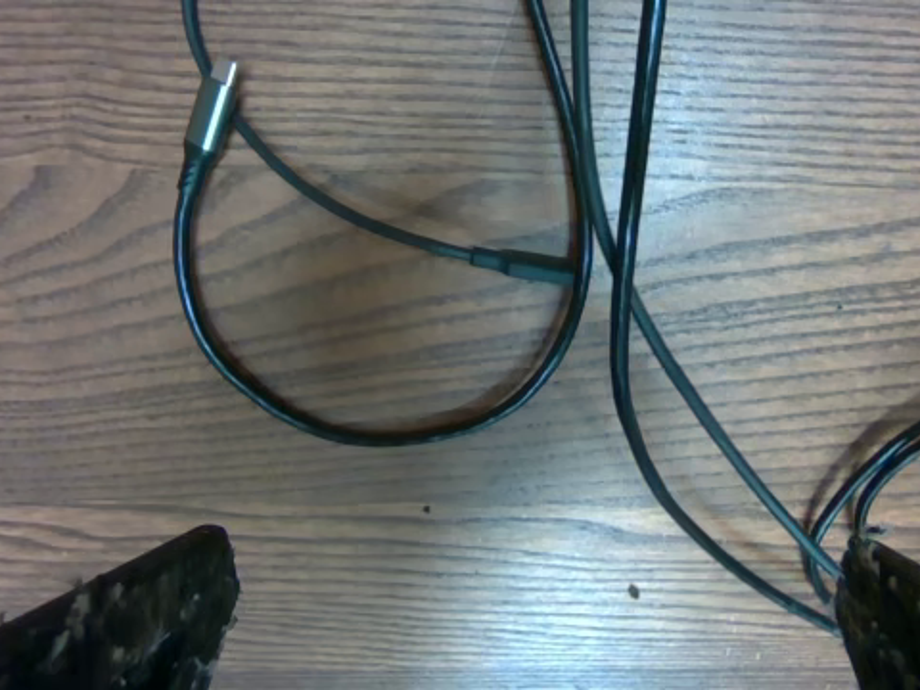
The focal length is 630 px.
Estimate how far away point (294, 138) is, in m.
0.20
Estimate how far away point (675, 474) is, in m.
0.24
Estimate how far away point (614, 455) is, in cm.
23.3
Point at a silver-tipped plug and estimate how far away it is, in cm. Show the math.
Location: (217, 92)
Edges: (201, 149), (227, 60)
Span in the image = sqrt((227 - 201)^2 + (149 - 60)^2) = 93 px
Physical span ≈ 2.8 cm
Distance from the camera = focal length * physical span / span in the image = 630 * 2.8 / 93 = 19.0 cm
